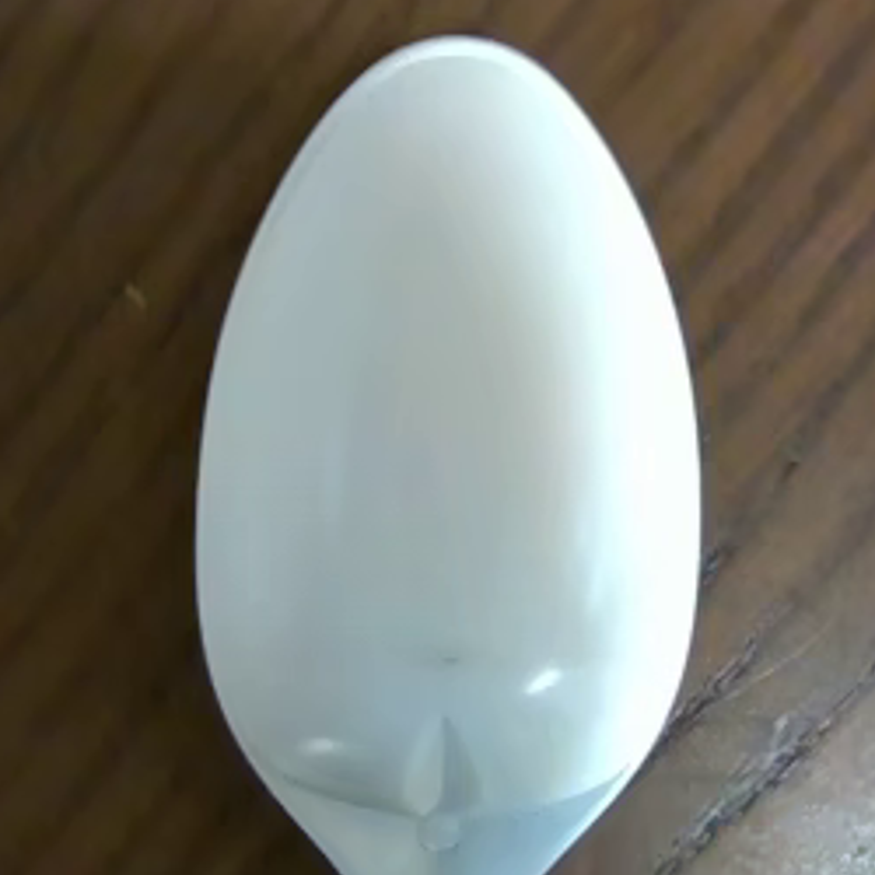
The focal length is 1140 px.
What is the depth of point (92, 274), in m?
0.085
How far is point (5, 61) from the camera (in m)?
0.081
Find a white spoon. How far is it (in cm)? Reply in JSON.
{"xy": [449, 488], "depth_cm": 8.3}
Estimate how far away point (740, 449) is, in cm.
8.6
